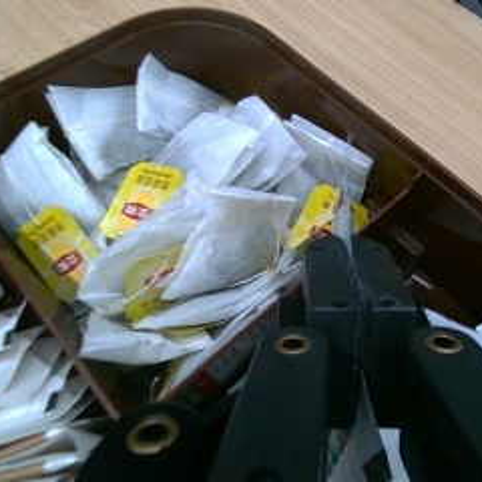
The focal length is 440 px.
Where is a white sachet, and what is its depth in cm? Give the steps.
Position in the image: (95, 111)
Edges: (68, 140), (135, 102)
Size in pixels = √((135 − 68)² + (140 − 102)²) = 77 px
Actual size ≈ 3.1 cm
Depth = focal length × actual size / size in pixels = 440 × 3.1 / 77 = 17.7 cm
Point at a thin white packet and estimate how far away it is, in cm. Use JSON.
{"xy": [173, 97], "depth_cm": 18.7}
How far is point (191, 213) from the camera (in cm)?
14.6
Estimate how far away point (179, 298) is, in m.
0.15
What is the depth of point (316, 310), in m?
0.08
